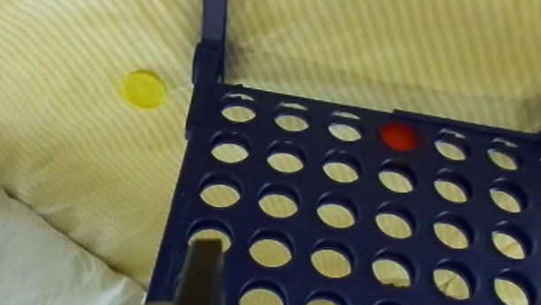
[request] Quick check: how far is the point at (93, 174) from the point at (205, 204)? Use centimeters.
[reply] 22.8 centimeters
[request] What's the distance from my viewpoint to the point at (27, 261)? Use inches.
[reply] 23.3 inches
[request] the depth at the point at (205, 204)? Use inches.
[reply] 14.6 inches
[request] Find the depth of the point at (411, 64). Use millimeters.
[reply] 439 millimeters
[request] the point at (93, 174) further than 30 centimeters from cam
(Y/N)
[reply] Y
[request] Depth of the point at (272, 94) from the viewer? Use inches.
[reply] 16.8 inches
